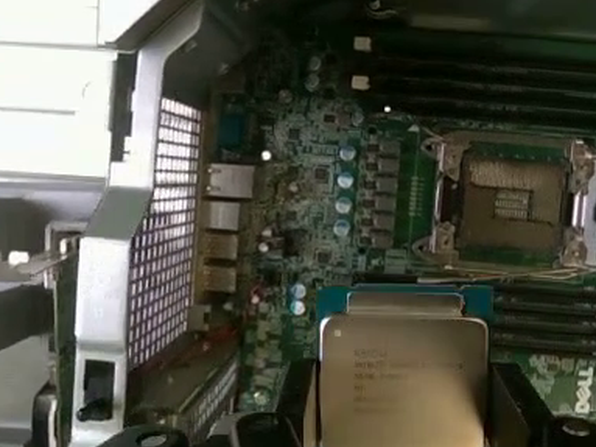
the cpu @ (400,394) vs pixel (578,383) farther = pixel (578,383)
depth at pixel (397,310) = 14cm
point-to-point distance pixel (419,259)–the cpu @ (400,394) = 21cm
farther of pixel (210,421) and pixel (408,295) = pixel (210,421)
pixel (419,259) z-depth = 34cm
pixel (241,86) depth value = 34cm
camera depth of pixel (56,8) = 38cm
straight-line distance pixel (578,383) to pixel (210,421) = 20cm
